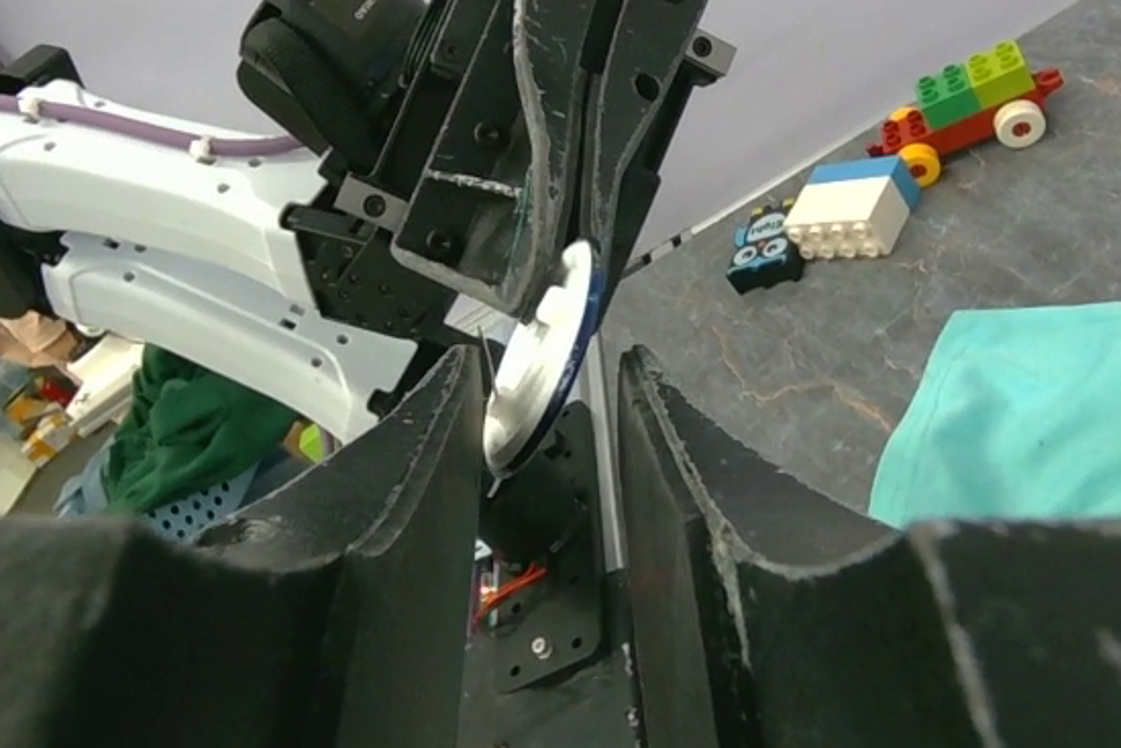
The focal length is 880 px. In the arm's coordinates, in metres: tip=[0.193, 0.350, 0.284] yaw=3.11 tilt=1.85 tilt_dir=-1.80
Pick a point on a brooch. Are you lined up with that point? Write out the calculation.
Brooch: pixel (555, 331)
Going straight down, the gripper lands at: (548, 360)
Gap right in the picture ≈ 0.006 m
Gap up in the picture ≈ -0.002 m
Picture right, in the arm's axes = (cos(yaw), sin(yaw)) = (cos(3.11), sin(3.11)) = (-1.000, 0.032)
Picture up, in the arm's axes = (-sin(yaw), cos(yaw)) = (-0.032, -1.000)
Move = gap right * picture right + gap up * picture up = 0.006 * (-1.000, 0.032) + (-0.002) * (-0.032, -1.000) = (-0.006, 0.002) m
Goal = tip + move = (0.193, 0.350) + (-0.006, 0.002) = (0.187, 0.352) m
Length of the move = sqrt((-0.006)^2 + 0.002^2) = 0.006 m
Lined up (within 0.02 m)? 0.006 < 0.02, so yes
